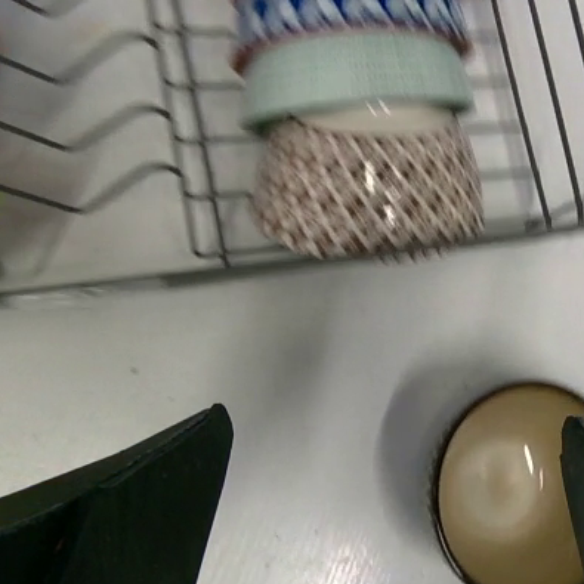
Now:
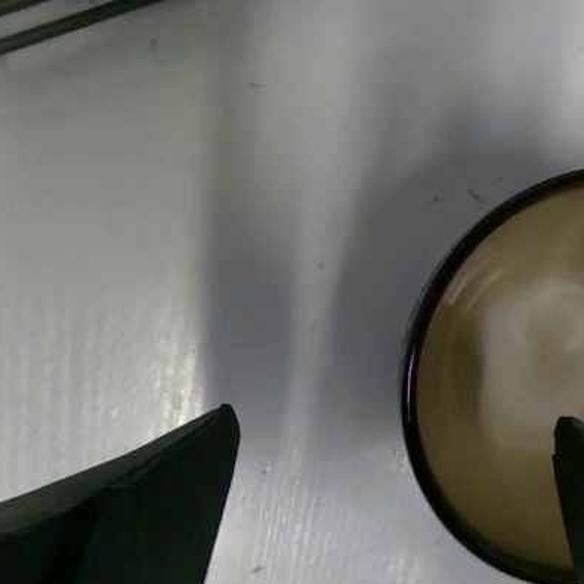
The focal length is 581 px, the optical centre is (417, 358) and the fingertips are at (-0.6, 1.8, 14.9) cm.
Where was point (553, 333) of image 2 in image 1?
[502, 471]
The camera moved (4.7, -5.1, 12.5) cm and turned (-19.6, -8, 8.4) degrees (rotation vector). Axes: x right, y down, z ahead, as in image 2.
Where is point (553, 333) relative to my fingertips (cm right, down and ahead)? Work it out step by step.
Same point in image 1: (502, 471)
Lens distortion: small
Corrected for the turn = (502, 471) rotated by (19.6, 8, -8.4) degrees = (589, 251)
Parallax in y = 251 - 333 = -82 px
Pixels from centre = 251 - 358 = -107 px
Depth = (focal length * move down - pixels from centre * move ahead) / parallax = (581 * (-5.1) - (-107) * 12.5) / (-82) = (-2963.1 - (-1337.5)) / (-82) = -1625.6 / (-82) = 19.8 cm
Right of the camera = (x - centre x) * depth / focal length = (553 - 417) * 19.8 / 581 = 4.6 cm
Down from the camera = (y - centre y) * depth / focal length = (333 - 358) * 19.8 / 581 = -0.9 cm
Offset = (right, down, depth) - fingertips = (4.6, -0.9, 19.8) - (-0.6, 1.8, 14.9) = (5.2, -2.7, 4.9) cm
Between the fingers? no
